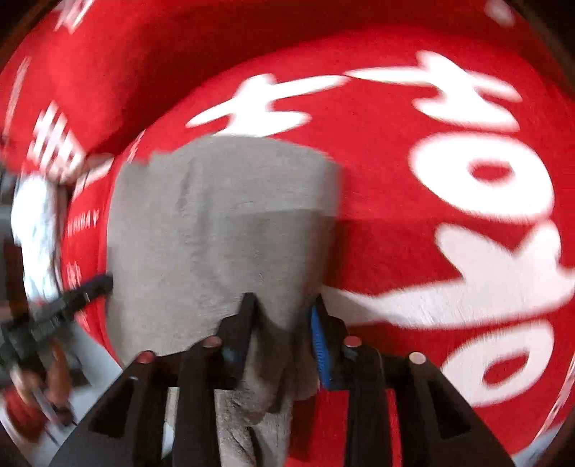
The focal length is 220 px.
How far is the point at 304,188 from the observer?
0.129 meters

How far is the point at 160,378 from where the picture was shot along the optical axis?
6.6cm

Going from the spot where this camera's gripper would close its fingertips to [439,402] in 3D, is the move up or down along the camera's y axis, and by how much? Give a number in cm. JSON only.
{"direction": "down", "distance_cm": 2.0}

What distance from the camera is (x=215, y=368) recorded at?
71mm

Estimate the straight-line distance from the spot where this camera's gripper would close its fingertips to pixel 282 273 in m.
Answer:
0.022

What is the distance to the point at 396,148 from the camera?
0.126 metres

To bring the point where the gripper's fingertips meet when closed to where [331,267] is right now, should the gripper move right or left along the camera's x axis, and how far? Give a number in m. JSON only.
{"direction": "right", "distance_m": 0.030}

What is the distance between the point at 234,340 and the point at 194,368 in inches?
0.87

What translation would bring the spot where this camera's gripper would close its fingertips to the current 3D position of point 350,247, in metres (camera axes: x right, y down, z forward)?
(0.041, -0.034, 0.003)

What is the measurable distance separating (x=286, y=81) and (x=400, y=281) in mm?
199

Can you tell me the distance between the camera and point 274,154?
0.458ft

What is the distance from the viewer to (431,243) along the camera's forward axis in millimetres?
112

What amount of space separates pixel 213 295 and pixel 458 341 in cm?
16.3

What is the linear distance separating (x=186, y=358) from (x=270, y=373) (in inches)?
2.41

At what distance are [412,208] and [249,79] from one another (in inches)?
8.36

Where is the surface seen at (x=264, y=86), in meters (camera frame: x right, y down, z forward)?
(-0.018, -0.158, 0.182)

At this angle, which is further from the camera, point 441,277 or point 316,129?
point 316,129

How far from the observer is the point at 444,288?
105 millimetres

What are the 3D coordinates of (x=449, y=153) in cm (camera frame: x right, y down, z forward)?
(11.4, -6.1, 10.9)

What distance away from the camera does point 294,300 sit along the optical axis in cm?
11.7

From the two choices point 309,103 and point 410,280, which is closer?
point 410,280

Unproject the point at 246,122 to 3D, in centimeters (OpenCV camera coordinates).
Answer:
(-3.3, -11.3, 18.3)

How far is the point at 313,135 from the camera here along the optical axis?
15.2 cm

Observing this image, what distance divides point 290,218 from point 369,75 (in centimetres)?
15.0

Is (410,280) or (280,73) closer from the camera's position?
(410,280)
